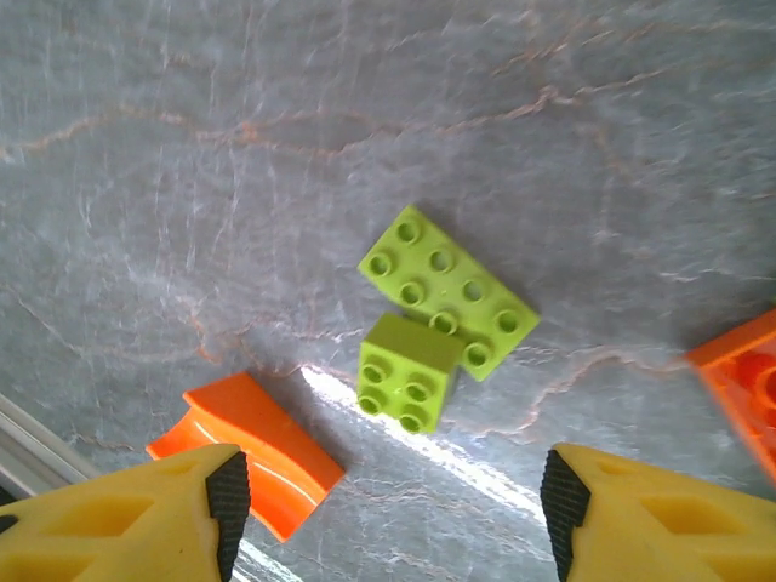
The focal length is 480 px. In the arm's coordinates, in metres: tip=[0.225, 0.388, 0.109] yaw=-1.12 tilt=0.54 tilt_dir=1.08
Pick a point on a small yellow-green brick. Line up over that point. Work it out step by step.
Small yellow-green brick: at (406, 370)
Going straight down, the gripper lands at: (470, 378)
Error right in the picture ≈ -0.018 m
Error up in the picture ≈ 0.006 m
Picture right, in the arm's axes = (cos(yaw), sin(yaw)) = (cos(-1.12), sin(-1.12)) = (0.436, -0.900)
Picture up, in the arm's axes = (-sin(yaw), cos(yaw)) = (0.900, 0.436)
Move = error right · picture right + error up · picture up = -0.018 · (0.436, -0.900) + 0.006 · (0.900, 0.436) = (-0.002, 0.019) m
New position = tip + move = (0.225, 0.388) + (-0.002, 0.019) = (0.223, 0.407) m
Distance to move = √((-0.002)² + 0.019²) = 0.019 m
Already lined up (within 0.02 m)? 0.019 < 0.02, so yes
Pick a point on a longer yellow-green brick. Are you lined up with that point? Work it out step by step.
Longer yellow-green brick: at (449, 291)
Going straight down, the gripper lands at: (470, 378)
Error right in the picture ≈ -0.008 m
Error up in the picture ≈ 0.032 m
Picture right, in the arm's axes = (cos(yaw), sin(yaw)) = (cos(-1.12), sin(-1.12)) = (0.436, -0.900)
Picture up, in the arm's axes = (-sin(yaw), cos(yaw)) = (0.900, 0.436)
Move = error right · picture right + error up · picture up = -0.008 · (0.436, -0.900) + 0.032 · (0.900, 0.436) = (0.025, 0.021) m
New position = tip + move = (0.225, 0.388) + (0.025, 0.021) = (0.250, 0.409) m
Distance to move = √(0.025² + 0.021²) = 0.033 m
Lined up (within 0.02 m)? 0.033 ≥ 0.02, so no
